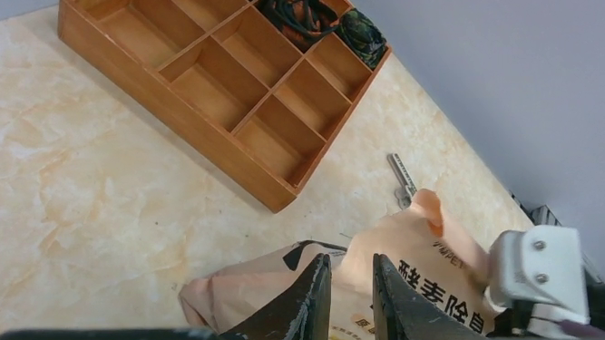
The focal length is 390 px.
1. how far ahead of the gripper tips is the bag at (436, 255) along its axis
I need it in m. Answer in a sentence.
The forward distance from the fingertips along the gripper's pointing direction to the bag at (436, 255) is 0.062 m.
2. Horizontal alignment with the bag at (436, 255) requires moving which way, left or right? Answer in a sentence.
Relative to the gripper, the bag at (436, 255) is on the right.
